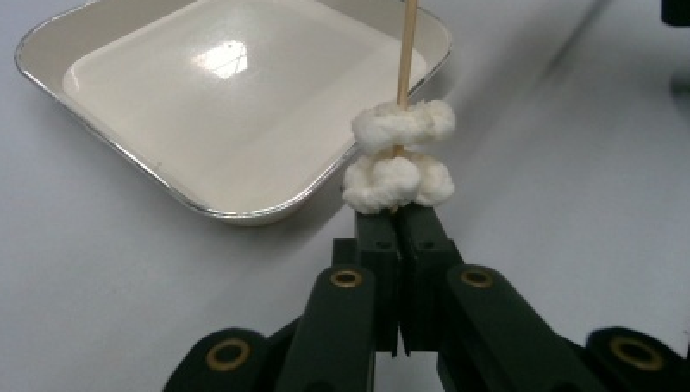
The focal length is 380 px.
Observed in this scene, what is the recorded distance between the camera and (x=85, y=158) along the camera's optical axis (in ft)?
0.491

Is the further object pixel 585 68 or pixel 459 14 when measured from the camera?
pixel 459 14

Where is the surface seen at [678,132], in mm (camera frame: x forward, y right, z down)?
(176, 160, -30)

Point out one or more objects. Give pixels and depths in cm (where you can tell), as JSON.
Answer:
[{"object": "wooden skewer", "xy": [404, 49]}, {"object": "cream tray", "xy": [112, 68], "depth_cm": 17.8}]

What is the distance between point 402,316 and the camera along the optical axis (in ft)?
0.261

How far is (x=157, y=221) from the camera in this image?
0.135 m

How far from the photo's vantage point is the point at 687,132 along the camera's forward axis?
0.176 m

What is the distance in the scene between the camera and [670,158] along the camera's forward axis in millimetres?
167

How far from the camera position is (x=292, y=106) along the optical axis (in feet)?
0.557

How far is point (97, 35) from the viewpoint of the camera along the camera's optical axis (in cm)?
18.1

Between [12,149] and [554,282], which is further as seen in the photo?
[12,149]

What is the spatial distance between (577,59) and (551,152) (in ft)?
0.260

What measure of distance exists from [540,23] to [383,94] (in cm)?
12.5

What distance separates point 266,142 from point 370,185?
81 millimetres

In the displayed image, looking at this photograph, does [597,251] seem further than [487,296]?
Yes

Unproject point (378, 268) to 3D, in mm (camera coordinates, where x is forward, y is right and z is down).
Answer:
(77, 7, 15)

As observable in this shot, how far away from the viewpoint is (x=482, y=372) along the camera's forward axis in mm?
53

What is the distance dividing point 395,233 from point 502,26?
0.628 feet
